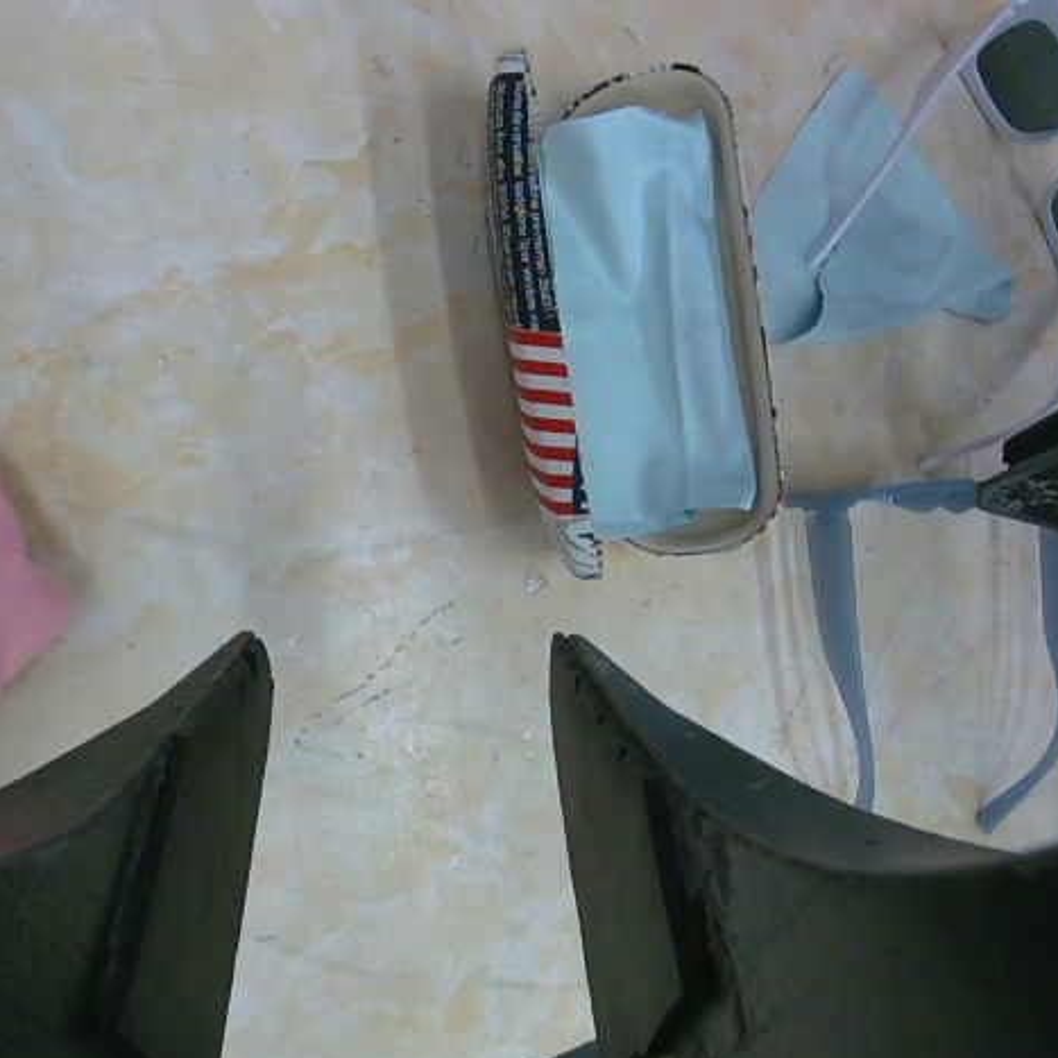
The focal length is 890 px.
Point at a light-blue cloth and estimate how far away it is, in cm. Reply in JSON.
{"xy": [909, 259], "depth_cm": 37.0}
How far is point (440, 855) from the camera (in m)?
0.287
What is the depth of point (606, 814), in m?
0.107
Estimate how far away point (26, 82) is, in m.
0.242
